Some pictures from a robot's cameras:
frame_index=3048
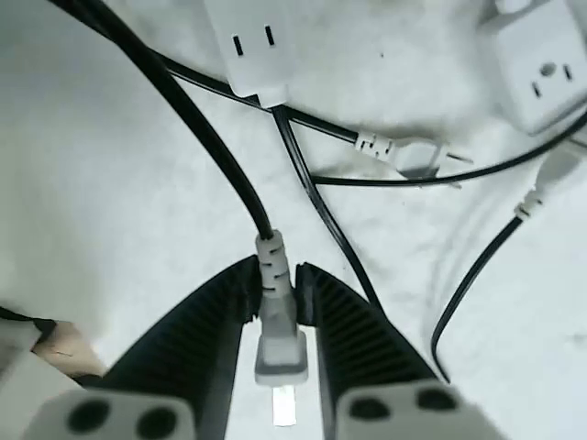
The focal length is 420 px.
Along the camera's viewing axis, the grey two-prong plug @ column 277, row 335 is 13cm out.
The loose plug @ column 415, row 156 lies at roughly 18cm from the camera.
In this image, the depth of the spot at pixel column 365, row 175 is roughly 20cm.
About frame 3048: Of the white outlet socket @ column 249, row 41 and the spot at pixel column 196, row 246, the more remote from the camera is the spot at pixel column 196, row 246.
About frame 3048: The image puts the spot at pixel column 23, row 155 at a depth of 19cm.
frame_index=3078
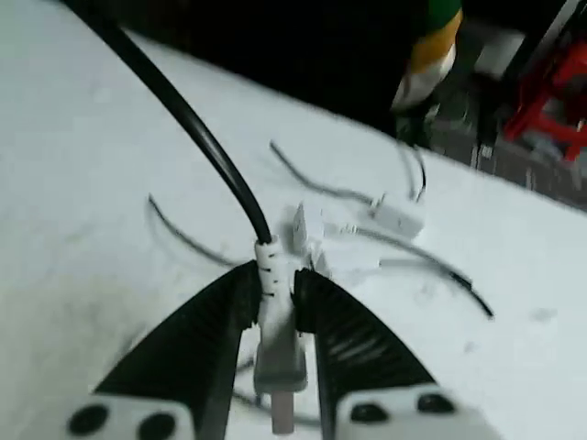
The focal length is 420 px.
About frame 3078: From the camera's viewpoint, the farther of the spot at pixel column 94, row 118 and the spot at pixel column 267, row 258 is the spot at pixel column 94, row 118.
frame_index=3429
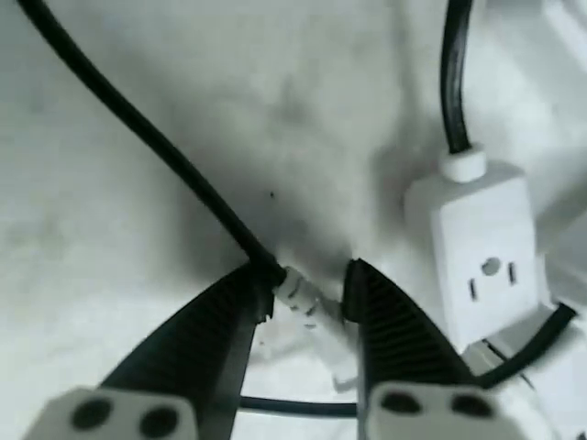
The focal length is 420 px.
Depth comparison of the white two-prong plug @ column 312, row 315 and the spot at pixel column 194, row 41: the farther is the white two-prong plug @ column 312, row 315.
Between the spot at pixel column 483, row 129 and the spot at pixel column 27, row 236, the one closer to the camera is the spot at pixel column 27, row 236.
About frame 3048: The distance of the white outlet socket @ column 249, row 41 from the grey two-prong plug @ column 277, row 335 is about 10cm.
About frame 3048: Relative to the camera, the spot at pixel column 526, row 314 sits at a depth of 24cm.
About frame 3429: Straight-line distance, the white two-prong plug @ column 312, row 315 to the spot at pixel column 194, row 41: 7cm.
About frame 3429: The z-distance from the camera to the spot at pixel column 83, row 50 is 8cm.
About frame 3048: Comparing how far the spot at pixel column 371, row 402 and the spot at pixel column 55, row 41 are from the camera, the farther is the spot at pixel column 55, row 41.
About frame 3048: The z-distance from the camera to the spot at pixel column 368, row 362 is 9cm.
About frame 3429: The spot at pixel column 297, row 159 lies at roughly 10cm from the camera.
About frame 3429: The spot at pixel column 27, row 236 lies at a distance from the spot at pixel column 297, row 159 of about 6cm.
